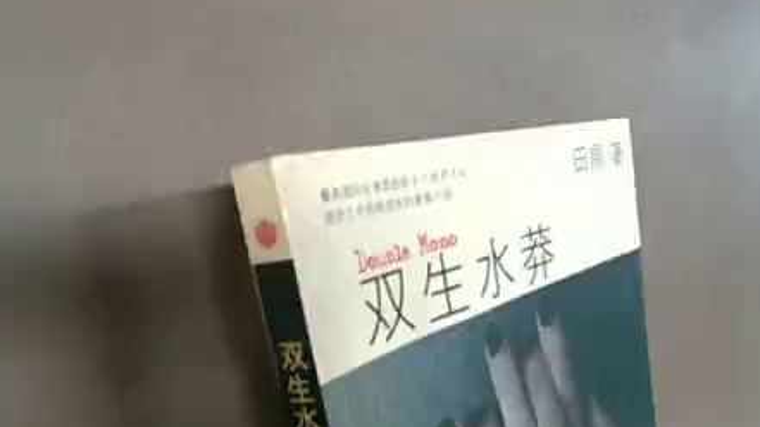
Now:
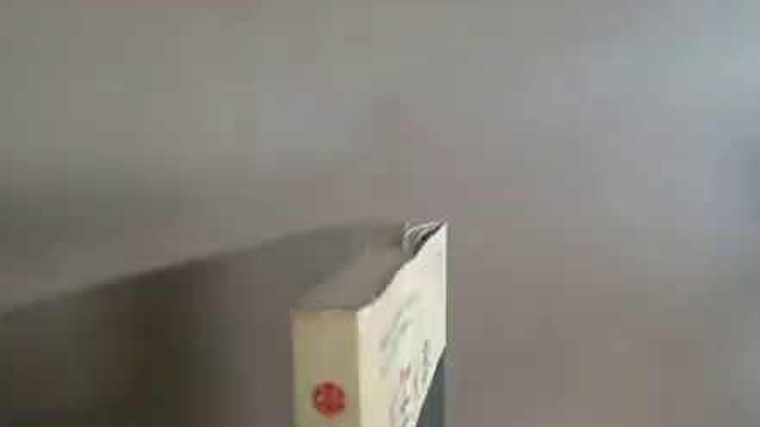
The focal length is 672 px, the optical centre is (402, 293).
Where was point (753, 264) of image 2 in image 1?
out of view
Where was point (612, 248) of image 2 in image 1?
out of view
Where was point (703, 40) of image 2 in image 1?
out of view
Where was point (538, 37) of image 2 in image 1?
out of view
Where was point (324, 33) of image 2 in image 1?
out of view
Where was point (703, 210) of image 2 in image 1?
out of view
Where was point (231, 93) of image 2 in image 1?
out of view
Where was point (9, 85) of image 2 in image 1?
out of view
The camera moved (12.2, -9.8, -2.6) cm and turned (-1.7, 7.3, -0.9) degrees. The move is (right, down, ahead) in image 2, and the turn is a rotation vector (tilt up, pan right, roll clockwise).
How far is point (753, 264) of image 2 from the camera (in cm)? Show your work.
In image 1: out of view, so can't triangulate
Estimated depth ≈ 75.4 cm
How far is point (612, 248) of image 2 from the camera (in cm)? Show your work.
In image 1: out of view, so can't triangulate
Estimated depth ≈ 52.8 cm
